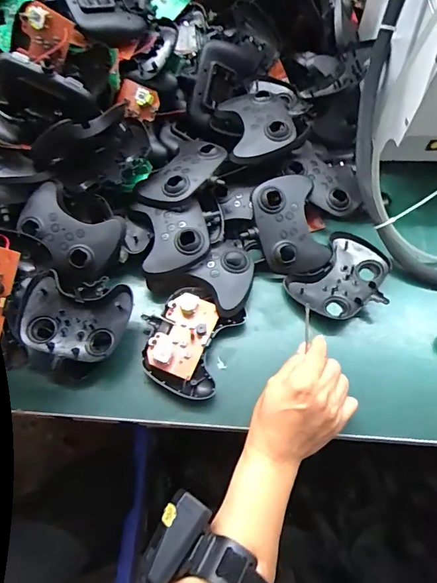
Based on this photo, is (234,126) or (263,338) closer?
(263,338)

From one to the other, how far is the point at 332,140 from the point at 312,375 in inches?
14.16

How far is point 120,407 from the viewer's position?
1.444 feet

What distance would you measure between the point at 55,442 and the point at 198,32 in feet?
3.45

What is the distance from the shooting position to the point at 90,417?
1.431ft

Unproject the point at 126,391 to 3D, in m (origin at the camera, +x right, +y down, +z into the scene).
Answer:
(-0.100, 0.108, 0.448)

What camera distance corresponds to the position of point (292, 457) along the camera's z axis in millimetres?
392

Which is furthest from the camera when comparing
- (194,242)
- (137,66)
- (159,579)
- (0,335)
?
(137,66)

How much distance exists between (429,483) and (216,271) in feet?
1.94

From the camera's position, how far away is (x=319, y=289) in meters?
0.51

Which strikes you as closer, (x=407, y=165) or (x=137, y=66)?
(x=137, y=66)

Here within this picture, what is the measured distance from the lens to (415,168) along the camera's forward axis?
58.7 centimetres

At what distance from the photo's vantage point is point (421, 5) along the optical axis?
46.9 cm

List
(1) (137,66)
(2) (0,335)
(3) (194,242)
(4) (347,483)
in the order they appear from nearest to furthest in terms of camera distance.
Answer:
1. (2) (0,335)
2. (3) (194,242)
3. (1) (137,66)
4. (4) (347,483)

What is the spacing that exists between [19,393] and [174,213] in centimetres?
26.1

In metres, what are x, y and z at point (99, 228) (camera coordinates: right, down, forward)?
(-0.137, -0.072, 0.476)

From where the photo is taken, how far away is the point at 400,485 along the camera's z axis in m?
0.75

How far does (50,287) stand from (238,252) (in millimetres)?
219

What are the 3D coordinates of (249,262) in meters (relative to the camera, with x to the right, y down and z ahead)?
(0.037, -0.034, 0.483)

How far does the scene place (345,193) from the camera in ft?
1.72

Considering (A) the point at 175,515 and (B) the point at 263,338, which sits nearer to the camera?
(A) the point at 175,515

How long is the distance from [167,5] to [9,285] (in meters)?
0.45

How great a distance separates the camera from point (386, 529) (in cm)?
72.1
